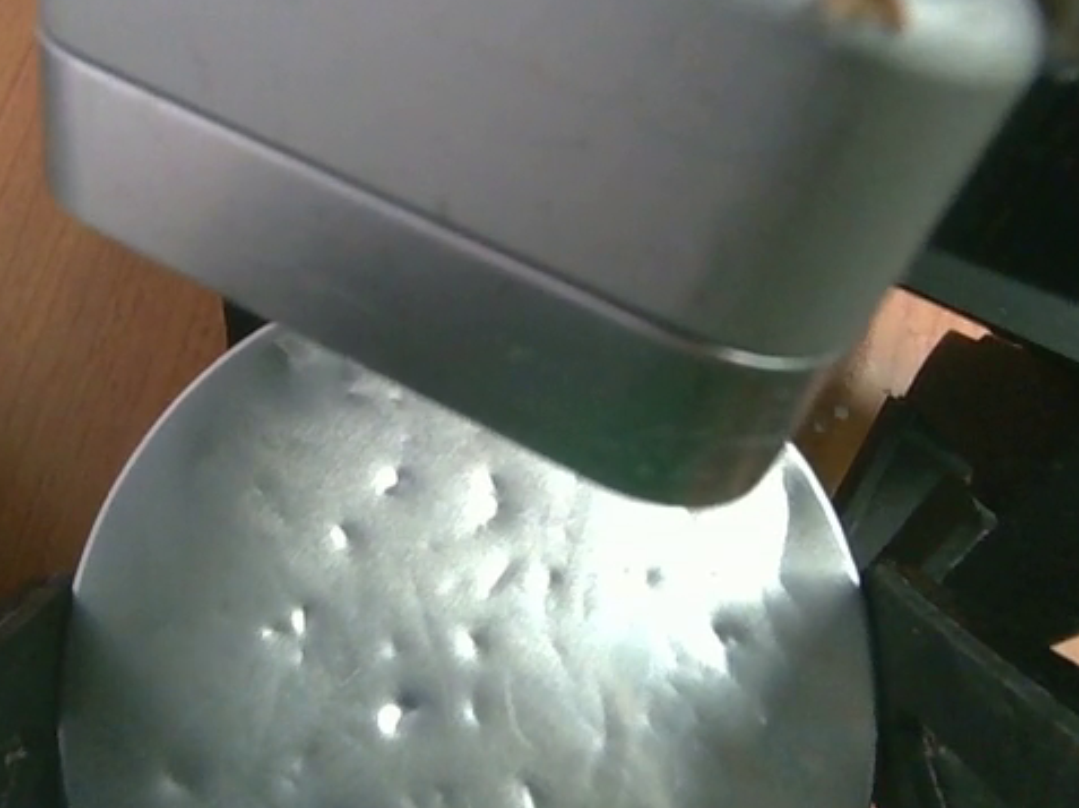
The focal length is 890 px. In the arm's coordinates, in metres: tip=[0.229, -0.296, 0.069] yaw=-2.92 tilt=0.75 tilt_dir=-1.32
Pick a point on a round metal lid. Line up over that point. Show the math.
Round metal lid: pixel (367, 625)
Where the gripper would land: (468, 631)
Gap right in the image ≈ -0.011 m
Gap up in the image ≈ 0.000 m
Image right, in the arm's axes = (cos(yaw), sin(yaw)) = (cos(-2.92), sin(-2.92)) = (-0.976, -0.220)
Image up, in the arm's axes = (-sin(yaw), cos(yaw)) = (0.220, -0.976)
Move = gap right × image right + gap up × image up = -0.011 × (-0.976, -0.220) + 0.000 × (0.220, -0.976) = (0.011, 0.002) m
Goal = tip + move = (0.229, -0.296) + (0.011, 0.002) = (0.240, -0.294) m
Length of the move = √(0.011² + 0.002²) = 0.011 m
Lined up already (within 0.02 m)? 0.011 < 0.02, so yes
